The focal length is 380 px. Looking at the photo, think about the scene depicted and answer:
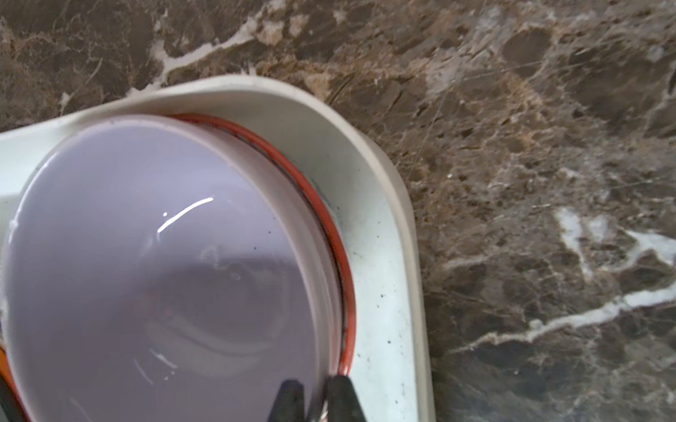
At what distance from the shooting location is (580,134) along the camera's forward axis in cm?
14.6

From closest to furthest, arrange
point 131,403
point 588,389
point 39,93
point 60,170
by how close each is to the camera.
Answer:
point 60,170
point 131,403
point 588,389
point 39,93

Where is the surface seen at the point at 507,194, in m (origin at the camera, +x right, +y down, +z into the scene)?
(0.068, -0.007, 0.156)

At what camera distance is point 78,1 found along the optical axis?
20.3 cm

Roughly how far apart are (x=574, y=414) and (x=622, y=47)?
134 millimetres

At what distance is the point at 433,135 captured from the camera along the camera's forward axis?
0.527 feet

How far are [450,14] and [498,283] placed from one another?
0.105 m

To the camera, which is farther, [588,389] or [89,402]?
[588,389]

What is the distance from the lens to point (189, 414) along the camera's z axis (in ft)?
0.449

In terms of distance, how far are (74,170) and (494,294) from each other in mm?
161

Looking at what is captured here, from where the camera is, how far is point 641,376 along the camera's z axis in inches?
6.06

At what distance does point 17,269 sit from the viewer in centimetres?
12.1

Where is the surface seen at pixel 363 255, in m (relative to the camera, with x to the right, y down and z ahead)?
(0.011, 0.018, 0.172)

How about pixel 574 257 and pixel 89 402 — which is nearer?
pixel 89 402

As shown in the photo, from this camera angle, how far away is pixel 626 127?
0.465 feet

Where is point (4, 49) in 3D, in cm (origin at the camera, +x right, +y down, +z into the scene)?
(-21.4, -9.7, 22.4)

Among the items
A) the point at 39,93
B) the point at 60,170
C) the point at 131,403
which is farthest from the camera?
the point at 39,93

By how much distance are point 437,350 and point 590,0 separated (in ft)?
0.467

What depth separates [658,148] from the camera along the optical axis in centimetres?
14.0

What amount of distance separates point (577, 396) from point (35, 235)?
0.208 metres

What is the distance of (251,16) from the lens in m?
0.175

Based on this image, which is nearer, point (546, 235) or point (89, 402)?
point (89, 402)

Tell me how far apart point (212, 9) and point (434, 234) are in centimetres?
14.7
